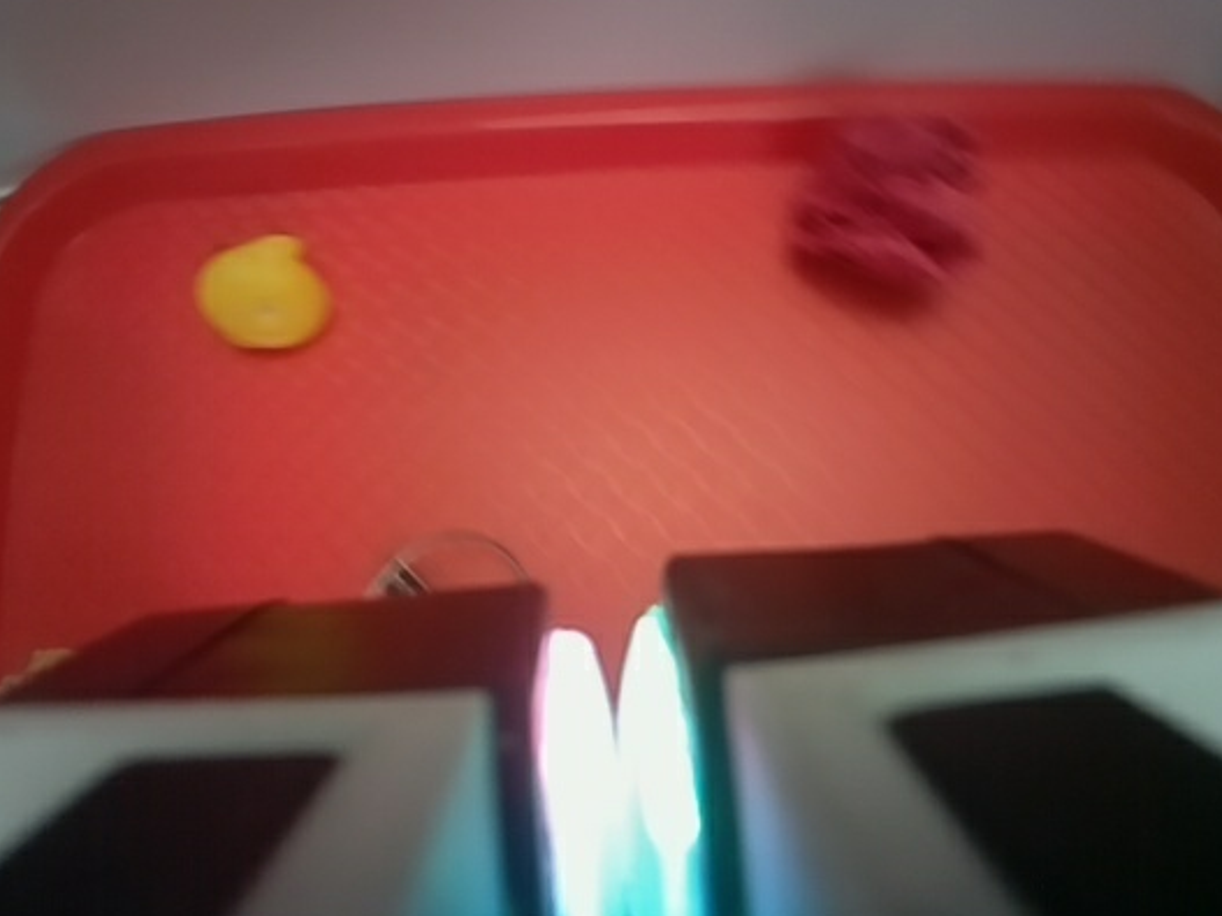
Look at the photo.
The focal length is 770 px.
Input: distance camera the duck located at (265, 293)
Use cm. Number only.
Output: 21.1
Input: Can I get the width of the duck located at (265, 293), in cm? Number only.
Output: 3.3
